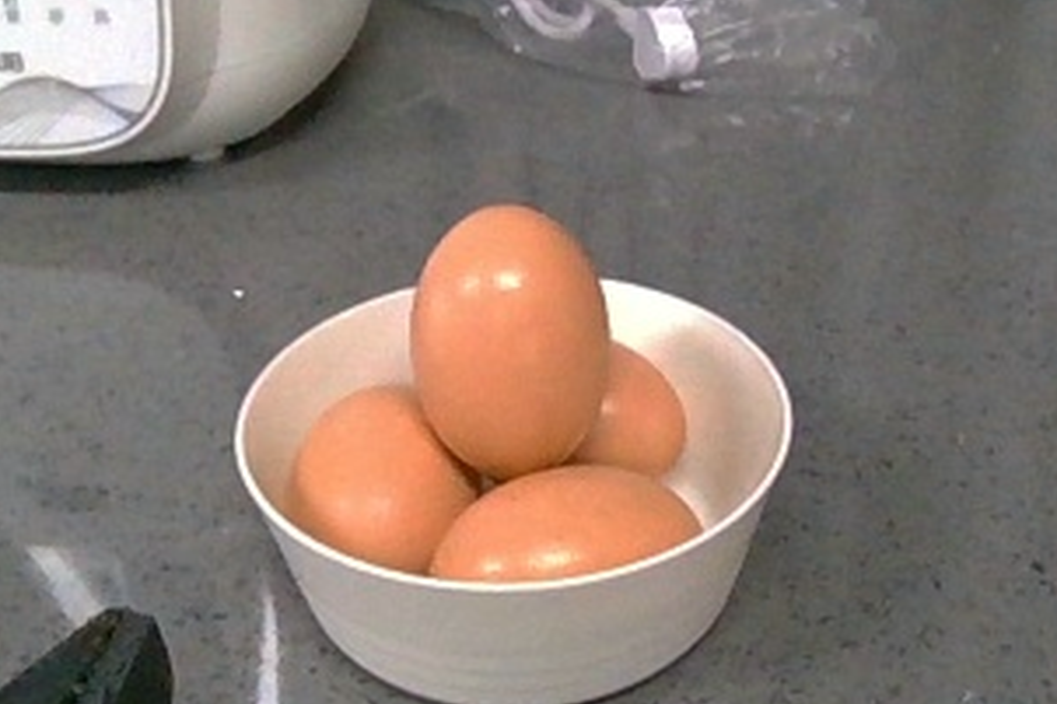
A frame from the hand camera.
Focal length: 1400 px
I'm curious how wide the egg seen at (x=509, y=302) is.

41mm

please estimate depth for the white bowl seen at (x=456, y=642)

272mm

